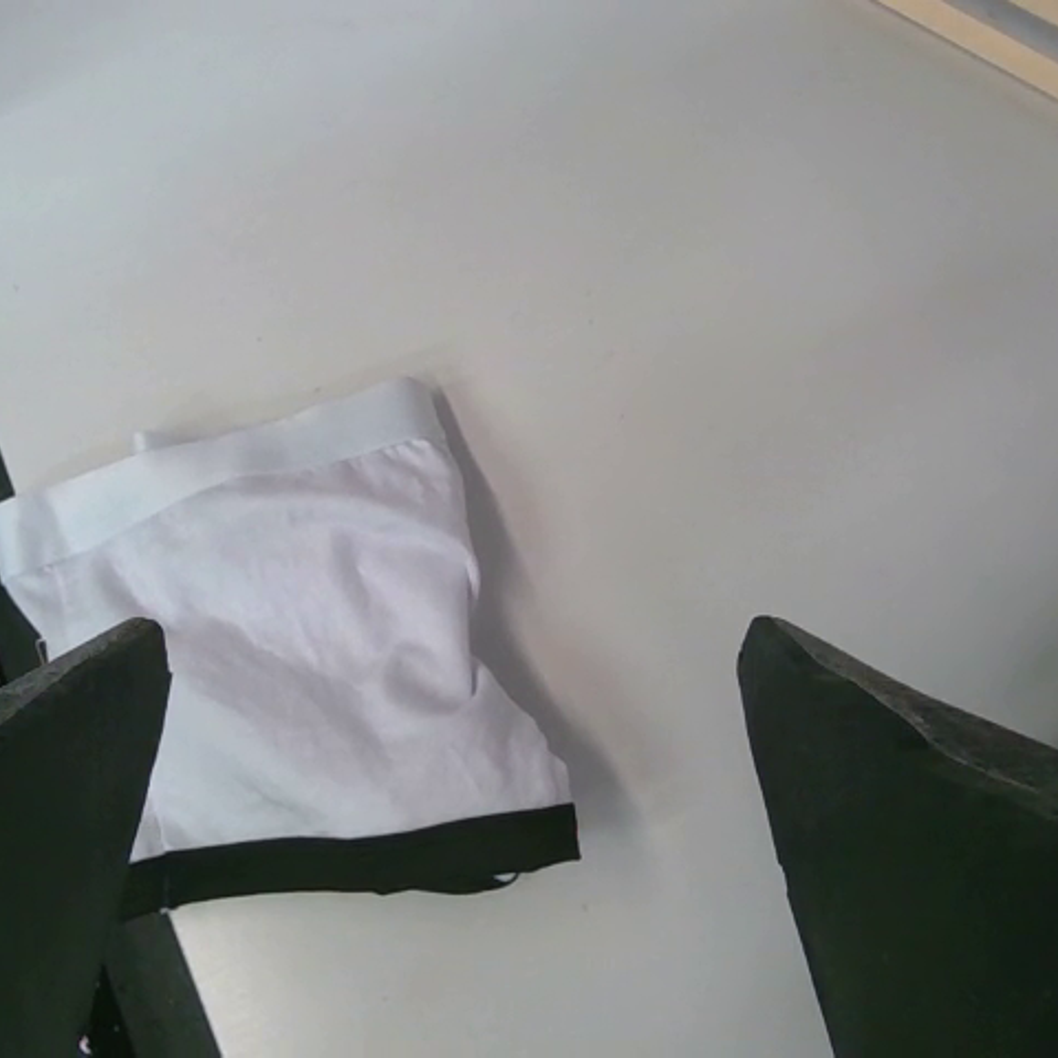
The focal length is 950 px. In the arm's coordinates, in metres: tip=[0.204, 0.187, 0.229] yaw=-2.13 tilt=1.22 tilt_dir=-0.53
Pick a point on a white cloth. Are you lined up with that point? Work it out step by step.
White cloth: pixel (272, 534)
Where the gripper would land if lowered straight down: (490, 746)
Gap right in the image ~ -0.080 m
Gap up in the image ~ 0.079 m
Image right, in the arm's axes = (cos(yaw), sin(yaw)) = (cos(-2.13), sin(-2.13)) = (-0.531, -0.848)
Image up, in the arm's axes = (-sin(yaw), cos(yaw)) = (0.848, -0.531)
Move = gap right * image right + gap up * image up = -0.080 * (-0.531, -0.848) + 0.079 * (0.848, -0.531) = (0.109, 0.026) m
New position = tip + move = (0.204, 0.187) + (0.109, 0.026) = (0.313, 0.213) m
Length of the move = sqrt(0.109**2 + 0.026**2) = 0.112 m
Lined up (within 0.02 m)? 0.112 >= 0.02, so no
